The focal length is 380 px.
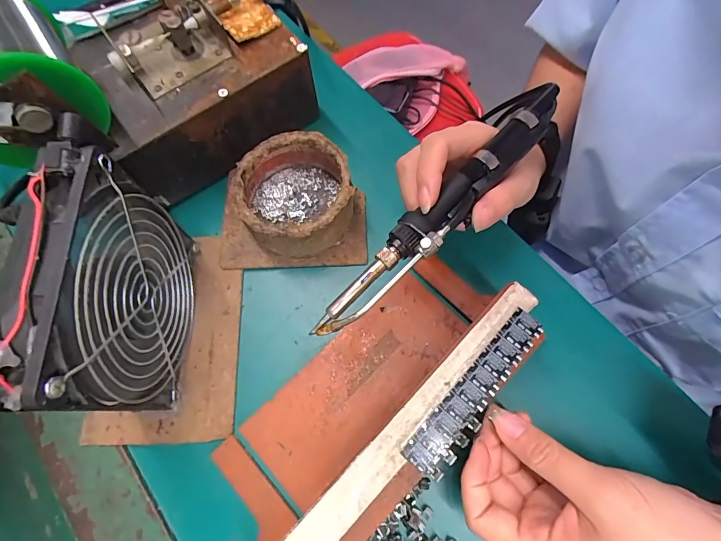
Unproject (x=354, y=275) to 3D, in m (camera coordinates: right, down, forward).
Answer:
(-0.004, 0.004, 0.289)

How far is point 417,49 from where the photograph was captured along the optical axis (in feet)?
2.14

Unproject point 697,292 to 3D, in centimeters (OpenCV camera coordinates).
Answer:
(19.1, 1.3, 21.8)

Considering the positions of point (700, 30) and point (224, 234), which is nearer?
point (700, 30)

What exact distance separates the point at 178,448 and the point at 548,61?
434 mm

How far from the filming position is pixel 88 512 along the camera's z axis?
23.7cm

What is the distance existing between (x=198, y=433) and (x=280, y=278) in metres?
0.12

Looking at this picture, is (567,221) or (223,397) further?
(567,221)

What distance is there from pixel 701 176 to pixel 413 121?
19.13 inches

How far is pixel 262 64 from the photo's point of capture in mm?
264

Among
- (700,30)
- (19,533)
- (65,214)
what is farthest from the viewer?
(19,533)

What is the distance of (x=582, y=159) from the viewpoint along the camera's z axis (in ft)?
0.86

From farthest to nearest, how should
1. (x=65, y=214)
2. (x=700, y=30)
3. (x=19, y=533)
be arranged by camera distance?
(x=19, y=533)
(x=700, y=30)
(x=65, y=214)

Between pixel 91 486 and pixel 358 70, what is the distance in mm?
607

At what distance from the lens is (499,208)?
0.739 ft

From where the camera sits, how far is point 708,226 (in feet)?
0.68

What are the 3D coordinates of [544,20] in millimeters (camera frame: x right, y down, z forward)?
(162, -220, 339)

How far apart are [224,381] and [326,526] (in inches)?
4.43

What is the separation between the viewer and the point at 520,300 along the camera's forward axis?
23.5cm

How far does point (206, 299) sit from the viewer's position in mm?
280

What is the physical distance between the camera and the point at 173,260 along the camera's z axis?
0.25 m

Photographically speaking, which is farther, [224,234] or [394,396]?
[224,234]

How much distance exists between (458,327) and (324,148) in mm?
158
